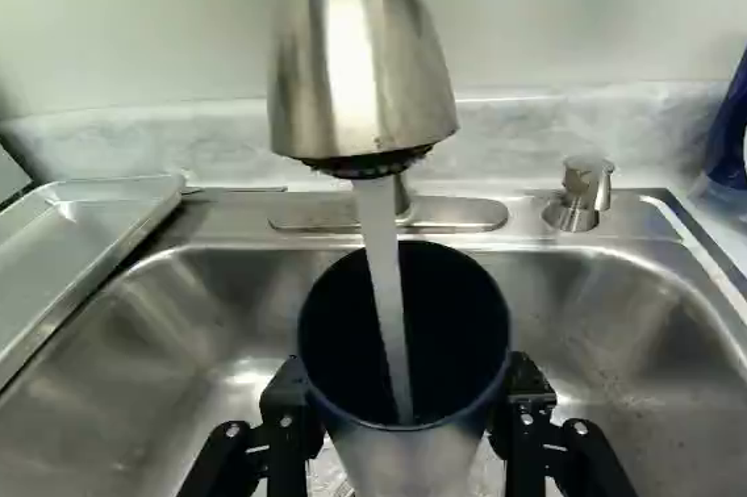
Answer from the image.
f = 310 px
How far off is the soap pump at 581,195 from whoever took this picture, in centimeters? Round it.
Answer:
29 centimeters
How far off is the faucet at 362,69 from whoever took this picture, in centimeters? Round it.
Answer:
7 centimeters
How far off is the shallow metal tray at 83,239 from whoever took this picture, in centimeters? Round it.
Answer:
35 centimeters
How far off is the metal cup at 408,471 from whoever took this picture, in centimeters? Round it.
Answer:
11 centimeters
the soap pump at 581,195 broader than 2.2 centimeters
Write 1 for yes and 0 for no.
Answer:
1
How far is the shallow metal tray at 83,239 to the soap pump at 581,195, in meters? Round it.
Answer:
0.54 meters
